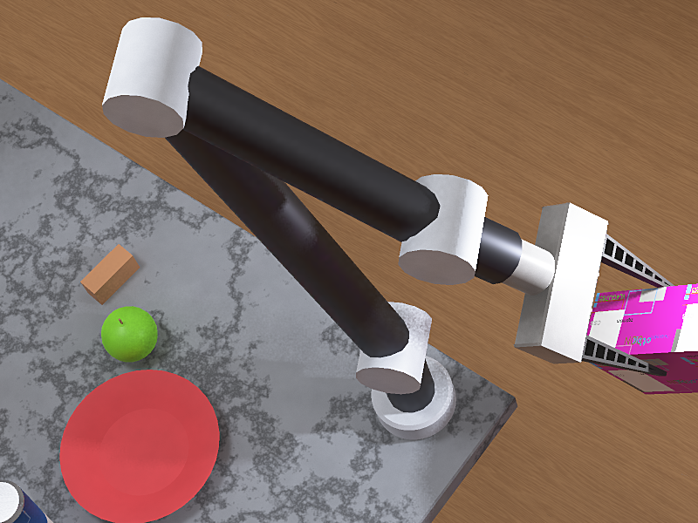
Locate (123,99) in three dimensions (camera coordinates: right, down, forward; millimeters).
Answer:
(-179, -128, 1581)

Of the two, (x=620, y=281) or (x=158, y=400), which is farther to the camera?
(x=620, y=281)

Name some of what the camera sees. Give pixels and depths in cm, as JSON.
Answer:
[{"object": "block", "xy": [110, 274], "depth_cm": 227.4}]

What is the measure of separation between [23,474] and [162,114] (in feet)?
2.448

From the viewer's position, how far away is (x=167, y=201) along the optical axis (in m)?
2.339

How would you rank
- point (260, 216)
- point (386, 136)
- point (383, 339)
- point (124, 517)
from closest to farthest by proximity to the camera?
point (260, 216), point (383, 339), point (124, 517), point (386, 136)

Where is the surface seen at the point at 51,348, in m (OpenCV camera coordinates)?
(-0.339, 0.099, 2.279)

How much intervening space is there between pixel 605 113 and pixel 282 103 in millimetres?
556

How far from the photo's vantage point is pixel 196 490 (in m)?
2.142

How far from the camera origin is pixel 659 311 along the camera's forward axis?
6.126 feet

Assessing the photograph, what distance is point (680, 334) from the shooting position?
1.831 m

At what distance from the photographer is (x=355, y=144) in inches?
132.87

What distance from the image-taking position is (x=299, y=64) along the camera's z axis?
3470mm

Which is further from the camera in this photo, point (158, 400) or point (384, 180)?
point (158, 400)

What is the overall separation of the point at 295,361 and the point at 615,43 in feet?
4.431

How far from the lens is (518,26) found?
3420 millimetres

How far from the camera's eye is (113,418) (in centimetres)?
221.8

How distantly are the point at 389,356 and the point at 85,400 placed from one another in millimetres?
404
